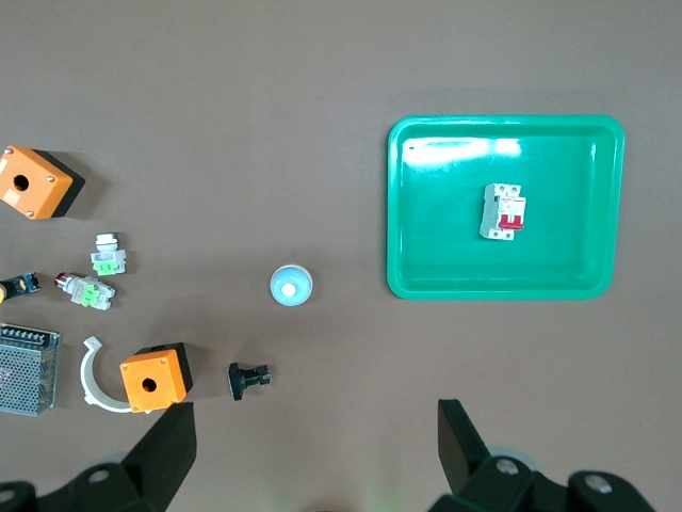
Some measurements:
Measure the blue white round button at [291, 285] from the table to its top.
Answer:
around 4.0 cm
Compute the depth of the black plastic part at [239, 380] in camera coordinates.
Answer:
around 63.8 cm
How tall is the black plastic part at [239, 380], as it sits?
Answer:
around 3.3 cm
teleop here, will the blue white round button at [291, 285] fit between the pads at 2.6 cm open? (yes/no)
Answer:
no
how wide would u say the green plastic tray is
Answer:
around 33.1 cm
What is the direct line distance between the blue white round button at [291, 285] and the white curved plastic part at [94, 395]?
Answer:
around 36.9 cm
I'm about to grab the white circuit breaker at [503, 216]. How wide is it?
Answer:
around 5.7 cm
